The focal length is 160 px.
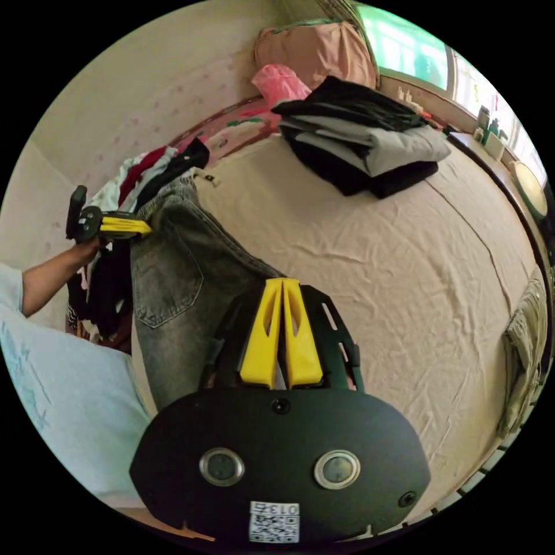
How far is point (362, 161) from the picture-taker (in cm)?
22.5

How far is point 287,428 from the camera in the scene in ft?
0.124

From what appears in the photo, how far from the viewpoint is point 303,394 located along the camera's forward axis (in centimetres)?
4.7
